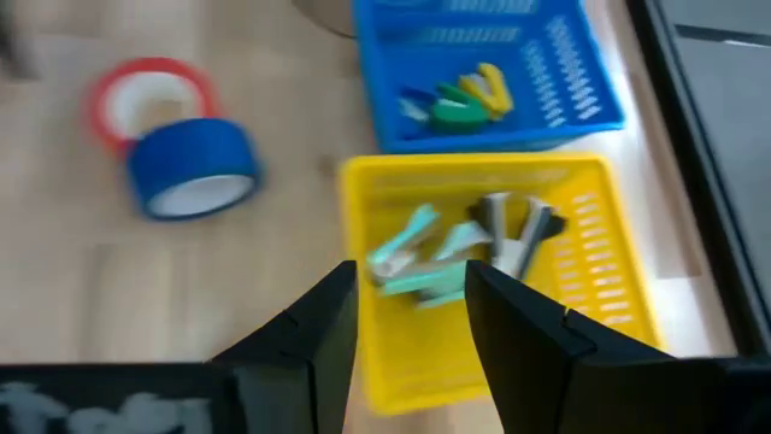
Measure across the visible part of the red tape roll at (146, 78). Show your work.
True span ≈ 6.2 cm
Edge pixels: (91, 123), (204, 75)
Span in pixels = √((204 − 91)² + (123 − 75)²) = 123 px
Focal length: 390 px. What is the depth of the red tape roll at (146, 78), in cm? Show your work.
Depth = focal length × true span / span in pixels = 390 × 6.2 / 123 = 19.7 cm
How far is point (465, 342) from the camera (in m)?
0.229
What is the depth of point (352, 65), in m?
0.269
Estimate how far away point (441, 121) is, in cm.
25.1
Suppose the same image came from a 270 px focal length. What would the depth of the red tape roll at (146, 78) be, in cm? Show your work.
Depth = focal length × true span / span in pixels = 270 × 6.2 / 123 = 13.6 cm
